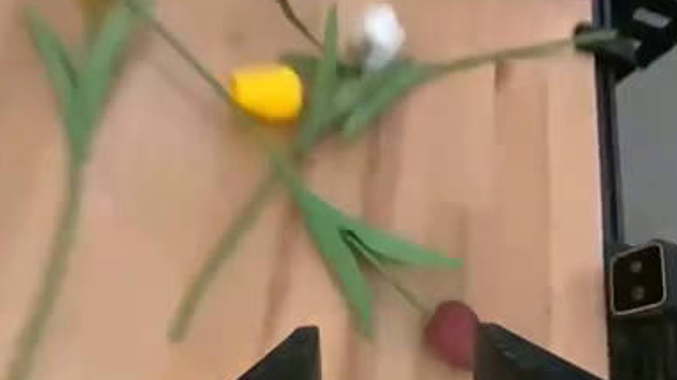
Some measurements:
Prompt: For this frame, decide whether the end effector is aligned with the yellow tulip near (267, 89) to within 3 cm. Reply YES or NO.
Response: NO

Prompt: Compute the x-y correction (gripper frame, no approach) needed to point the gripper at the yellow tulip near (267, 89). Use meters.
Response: left 0.055 m / up 0.024 m

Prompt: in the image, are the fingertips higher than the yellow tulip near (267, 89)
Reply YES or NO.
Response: NO

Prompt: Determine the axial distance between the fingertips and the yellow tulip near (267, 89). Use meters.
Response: 0.260 m

